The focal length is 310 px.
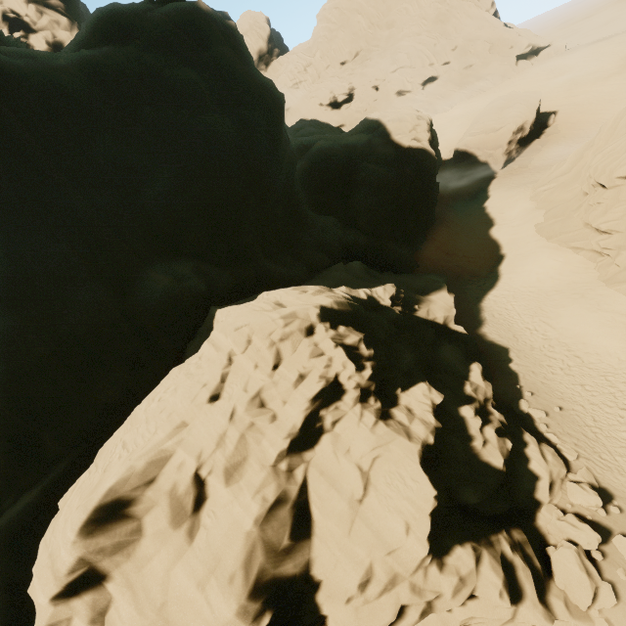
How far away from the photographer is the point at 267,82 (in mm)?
22547

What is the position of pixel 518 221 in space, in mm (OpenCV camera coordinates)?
(18491, -8213, 28109)

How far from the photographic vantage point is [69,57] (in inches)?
816

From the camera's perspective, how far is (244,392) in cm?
1084

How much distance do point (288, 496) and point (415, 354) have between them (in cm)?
867

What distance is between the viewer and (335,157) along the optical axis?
105ft

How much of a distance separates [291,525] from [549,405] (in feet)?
49.8

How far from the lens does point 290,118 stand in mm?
67312

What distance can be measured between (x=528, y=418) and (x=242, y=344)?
15.0 metres

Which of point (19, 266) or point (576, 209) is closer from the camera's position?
point (19, 266)

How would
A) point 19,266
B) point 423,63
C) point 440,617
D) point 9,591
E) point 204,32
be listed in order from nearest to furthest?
point 440,617
point 9,591
point 19,266
point 204,32
point 423,63

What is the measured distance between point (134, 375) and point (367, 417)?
12740 millimetres

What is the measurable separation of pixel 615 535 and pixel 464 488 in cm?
599

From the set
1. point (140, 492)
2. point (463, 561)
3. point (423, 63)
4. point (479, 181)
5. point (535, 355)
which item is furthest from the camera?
point (423, 63)

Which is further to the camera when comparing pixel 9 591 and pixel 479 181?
pixel 479 181

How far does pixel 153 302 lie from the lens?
17500 millimetres

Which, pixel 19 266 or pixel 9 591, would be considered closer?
pixel 9 591

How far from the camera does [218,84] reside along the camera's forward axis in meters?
21.3

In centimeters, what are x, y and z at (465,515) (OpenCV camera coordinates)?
(530, 707, 1090)

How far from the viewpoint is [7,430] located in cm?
1252

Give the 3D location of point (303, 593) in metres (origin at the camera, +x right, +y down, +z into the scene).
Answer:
(-0.25, 7.66, 8.55)

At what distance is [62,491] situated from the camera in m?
14.0

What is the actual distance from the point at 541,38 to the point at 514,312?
59216 mm
